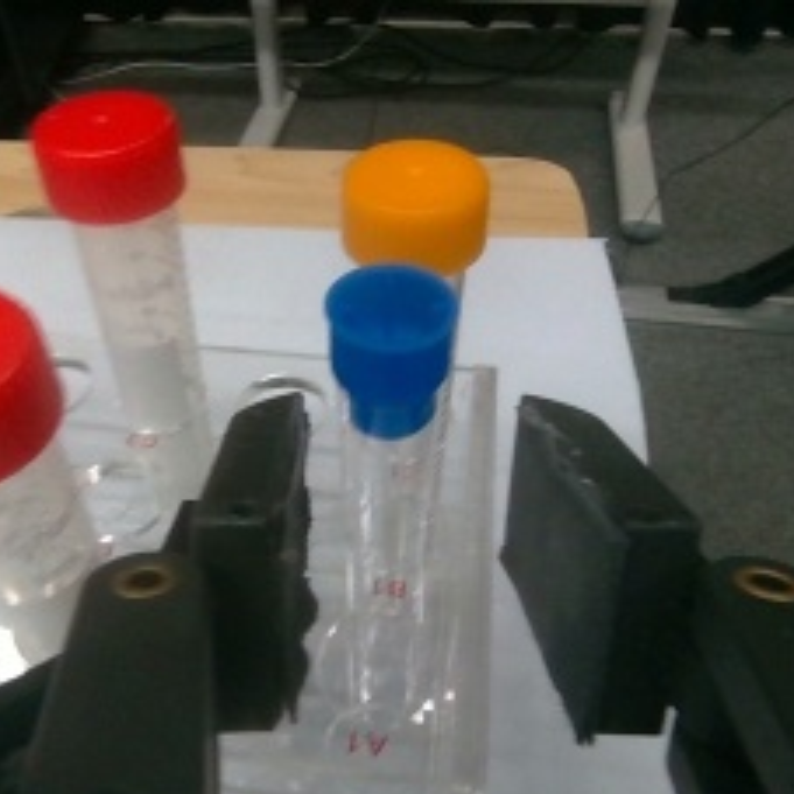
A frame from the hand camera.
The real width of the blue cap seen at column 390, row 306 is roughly 1.2 centimeters.
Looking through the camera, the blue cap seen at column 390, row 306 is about 7.6 centimeters away.
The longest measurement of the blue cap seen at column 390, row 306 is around 1.8 centimeters.
